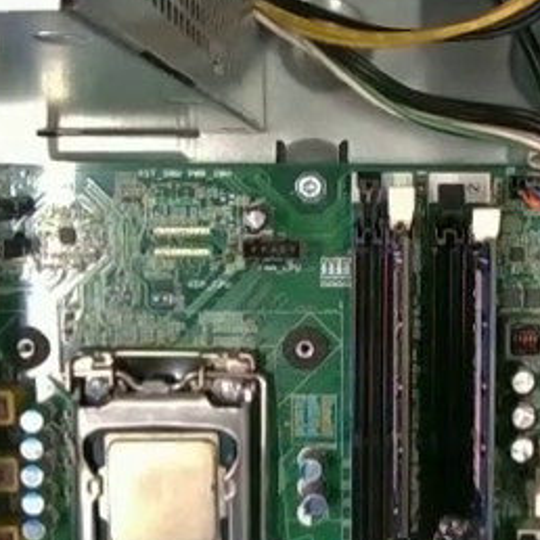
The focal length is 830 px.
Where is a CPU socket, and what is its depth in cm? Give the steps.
Location: (164, 467)
Edges: (78, 473), (254, 473)
Size in pixels = 254 - 78 = 176 px
Actual size ≈ 4.7 cm
Distance from the camera = focal length * actual size / size in pixels = 830 * 4.7 / 176 = 22.2 cm
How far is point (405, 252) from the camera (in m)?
0.217
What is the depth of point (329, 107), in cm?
23.2
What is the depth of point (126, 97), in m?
0.150
